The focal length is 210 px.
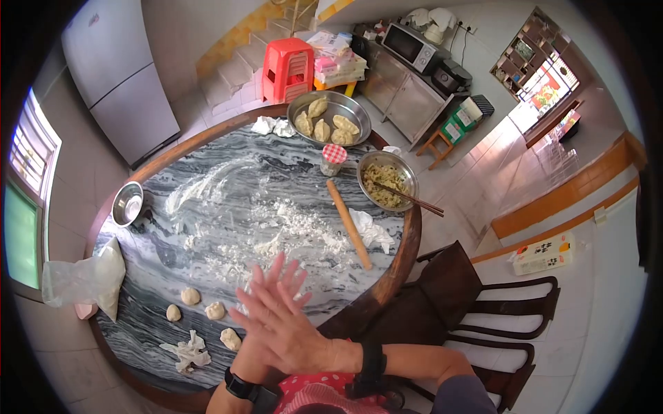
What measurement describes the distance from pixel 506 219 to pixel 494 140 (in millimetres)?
2040

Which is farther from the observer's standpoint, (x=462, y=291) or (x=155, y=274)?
(x=462, y=291)

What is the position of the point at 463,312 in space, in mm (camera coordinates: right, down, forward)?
(781, 552, 974)

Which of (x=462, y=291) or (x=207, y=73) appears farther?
(x=207, y=73)

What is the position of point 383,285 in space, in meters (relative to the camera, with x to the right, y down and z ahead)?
(0.152, 0.189, 0.570)

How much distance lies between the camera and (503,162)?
2675mm

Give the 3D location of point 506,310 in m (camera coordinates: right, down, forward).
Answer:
(0.852, 0.445, 0.683)

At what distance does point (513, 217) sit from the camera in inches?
56.38

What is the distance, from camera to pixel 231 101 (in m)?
1.671

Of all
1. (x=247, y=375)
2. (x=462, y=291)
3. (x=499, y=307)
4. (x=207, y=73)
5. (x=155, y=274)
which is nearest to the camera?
(x=247, y=375)

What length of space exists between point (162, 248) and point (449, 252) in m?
1.326

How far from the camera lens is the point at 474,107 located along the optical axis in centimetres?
112.7

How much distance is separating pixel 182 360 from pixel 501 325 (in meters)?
1.202

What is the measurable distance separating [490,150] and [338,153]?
10.962 feet

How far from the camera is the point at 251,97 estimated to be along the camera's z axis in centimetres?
171.3

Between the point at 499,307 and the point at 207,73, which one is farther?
the point at 207,73

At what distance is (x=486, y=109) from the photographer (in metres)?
1.143

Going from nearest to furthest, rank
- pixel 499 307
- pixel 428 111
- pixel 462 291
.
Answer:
pixel 499 307
pixel 462 291
pixel 428 111

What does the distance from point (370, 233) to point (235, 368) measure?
0.482 metres

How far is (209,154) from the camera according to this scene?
1.969ft

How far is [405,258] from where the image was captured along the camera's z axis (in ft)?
2.000

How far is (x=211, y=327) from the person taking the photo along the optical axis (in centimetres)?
43.1

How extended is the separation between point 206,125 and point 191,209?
161.2cm
